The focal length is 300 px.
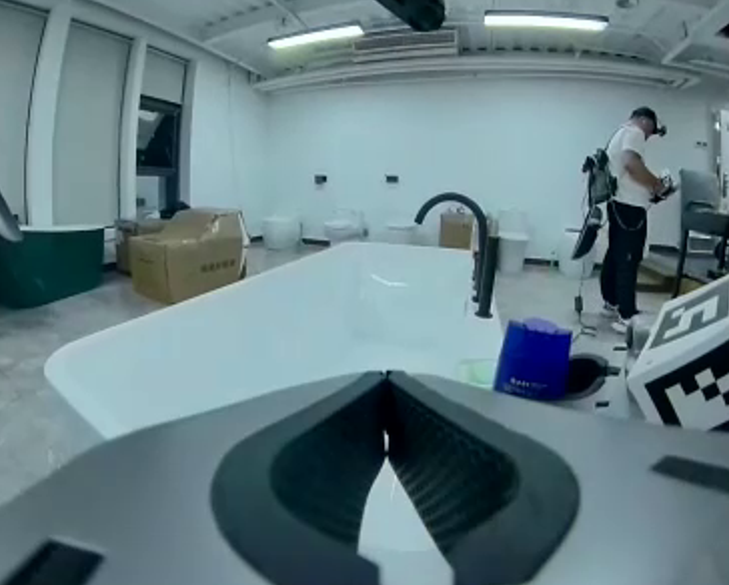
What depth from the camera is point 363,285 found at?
160.2cm

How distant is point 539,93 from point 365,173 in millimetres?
2565

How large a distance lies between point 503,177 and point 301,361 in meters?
3.419

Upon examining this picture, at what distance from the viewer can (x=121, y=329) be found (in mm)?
554

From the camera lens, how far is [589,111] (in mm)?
2719

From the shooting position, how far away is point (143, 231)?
235.1cm

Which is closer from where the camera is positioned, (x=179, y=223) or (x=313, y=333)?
(x=313, y=333)

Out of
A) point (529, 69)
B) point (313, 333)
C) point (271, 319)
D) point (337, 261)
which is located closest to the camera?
point (271, 319)

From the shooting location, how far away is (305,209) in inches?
174.18

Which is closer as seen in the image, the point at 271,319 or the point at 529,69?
the point at 271,319

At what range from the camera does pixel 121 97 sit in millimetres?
2331

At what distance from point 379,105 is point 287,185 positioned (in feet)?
6.122

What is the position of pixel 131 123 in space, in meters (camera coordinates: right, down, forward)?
(-2.565, -1.686, 2.461)

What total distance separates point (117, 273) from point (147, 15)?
271.0 centimetres

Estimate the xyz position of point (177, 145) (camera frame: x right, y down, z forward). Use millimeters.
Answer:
(-2442, -1779, 3216)

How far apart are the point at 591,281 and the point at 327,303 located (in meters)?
3.051

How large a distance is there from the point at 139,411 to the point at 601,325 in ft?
8.601

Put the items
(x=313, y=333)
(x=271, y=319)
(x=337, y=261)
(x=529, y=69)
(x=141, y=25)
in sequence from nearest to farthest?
(x=271, y=319), (x=313, y=333), (x=337, y=261), (x=141, y=25), (x=529, y=69)

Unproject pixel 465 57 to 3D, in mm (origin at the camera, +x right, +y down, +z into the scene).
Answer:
(1177, -2679, 2693)

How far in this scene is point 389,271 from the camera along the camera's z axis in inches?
61.77

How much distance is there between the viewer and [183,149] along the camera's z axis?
3.225 meters

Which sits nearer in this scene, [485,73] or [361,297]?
[361,297]

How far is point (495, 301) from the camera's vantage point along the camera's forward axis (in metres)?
2.500
